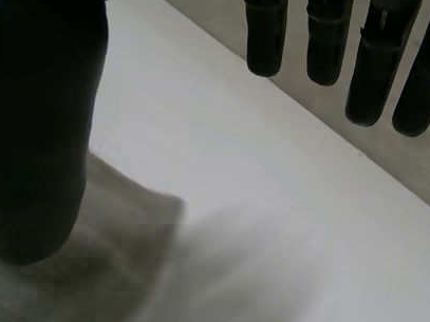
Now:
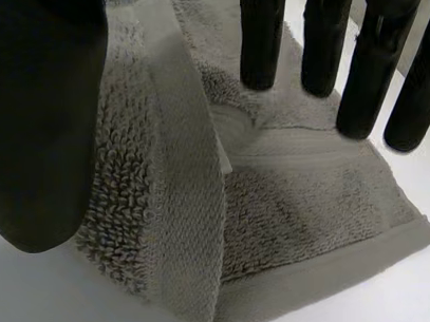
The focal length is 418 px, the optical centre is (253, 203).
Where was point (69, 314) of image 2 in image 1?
out of view
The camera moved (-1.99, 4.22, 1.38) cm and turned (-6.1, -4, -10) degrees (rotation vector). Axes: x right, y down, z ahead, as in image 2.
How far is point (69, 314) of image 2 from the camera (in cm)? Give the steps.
In image 1: out of view, so can't triangulate
Depth ~ 12.6 cm
